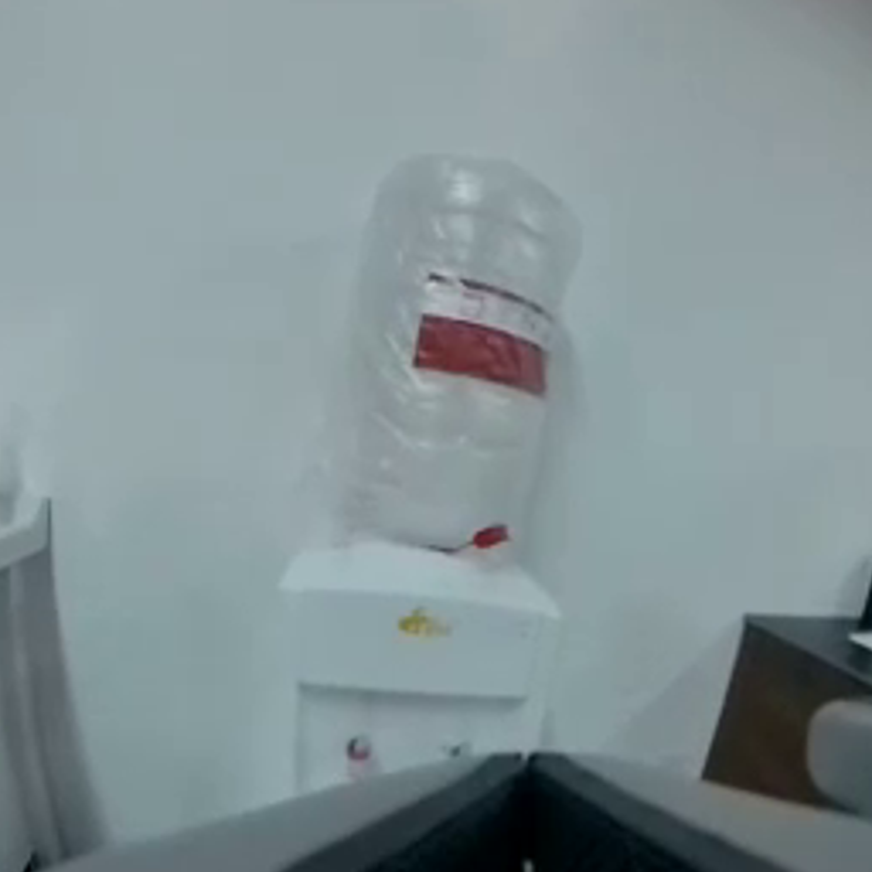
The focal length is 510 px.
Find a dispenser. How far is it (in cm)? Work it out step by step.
Position in the image: (407, 672)
Edge pixels: (288, 667), (553, 651)
Size in the image = sqrt((553 - 288)**2 + (667 - 651)**2) = 265 px
Real size ~ 26.4 cm
Distance = focal length * real size / size in the image = 510 * 26.4 / 265 = 50.8 cm
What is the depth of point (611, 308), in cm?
78.5
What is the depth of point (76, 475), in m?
0.584
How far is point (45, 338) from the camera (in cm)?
54.4
